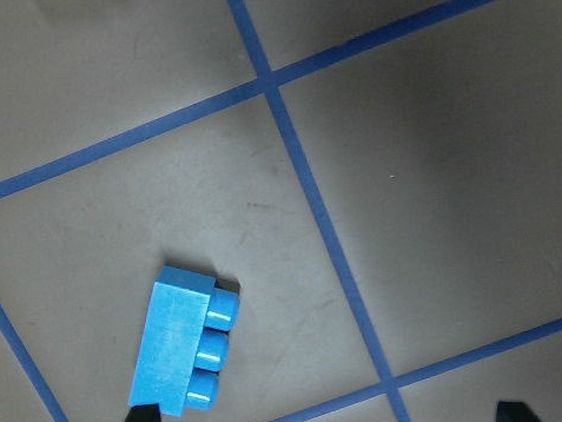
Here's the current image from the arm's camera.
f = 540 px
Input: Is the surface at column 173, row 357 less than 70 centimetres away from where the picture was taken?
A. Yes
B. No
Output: A. Yes
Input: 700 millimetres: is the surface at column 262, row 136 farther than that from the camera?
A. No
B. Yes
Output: A. No
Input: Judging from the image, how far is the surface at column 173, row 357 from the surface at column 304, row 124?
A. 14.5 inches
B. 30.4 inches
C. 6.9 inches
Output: C. 6.9 inches
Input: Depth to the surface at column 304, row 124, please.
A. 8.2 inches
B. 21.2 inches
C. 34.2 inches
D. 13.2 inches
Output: D. 13.2 inches
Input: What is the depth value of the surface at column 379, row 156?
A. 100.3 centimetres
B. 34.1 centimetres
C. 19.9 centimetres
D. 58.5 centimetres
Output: B. 34.1 centimetres
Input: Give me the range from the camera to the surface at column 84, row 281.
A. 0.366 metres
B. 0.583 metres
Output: A. 0.366 metres
